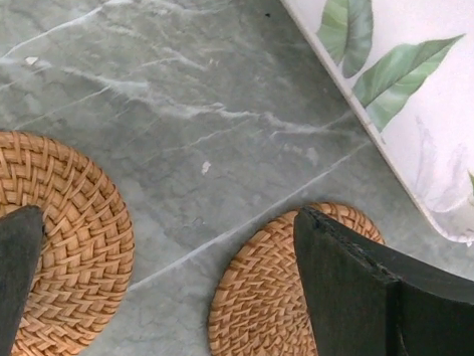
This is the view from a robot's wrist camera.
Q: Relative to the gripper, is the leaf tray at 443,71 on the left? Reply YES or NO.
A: NO
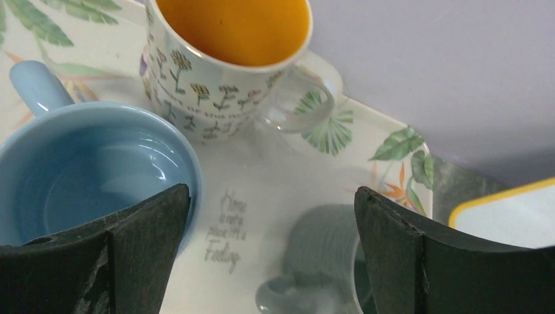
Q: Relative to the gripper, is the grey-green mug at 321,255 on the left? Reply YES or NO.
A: NO
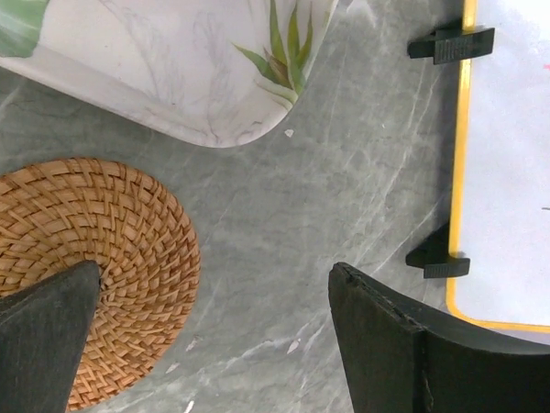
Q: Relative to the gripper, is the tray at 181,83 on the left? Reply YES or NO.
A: YES
